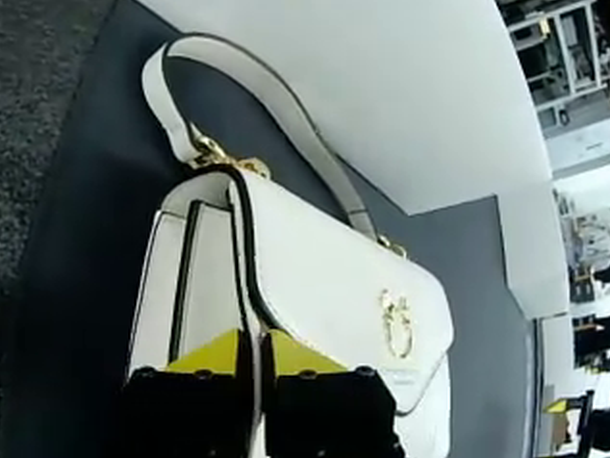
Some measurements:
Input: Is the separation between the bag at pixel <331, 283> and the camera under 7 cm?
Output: No.
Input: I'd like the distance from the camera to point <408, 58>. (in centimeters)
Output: The camera is 19.8 cm from point <408, 58>.
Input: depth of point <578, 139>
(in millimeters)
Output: 4198 mm from the camera.
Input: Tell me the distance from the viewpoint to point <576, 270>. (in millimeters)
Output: Estimated at 4923 mm.
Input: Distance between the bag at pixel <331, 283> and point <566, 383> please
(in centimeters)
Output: They're about 203.4 cm apart.
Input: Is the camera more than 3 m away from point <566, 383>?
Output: No.
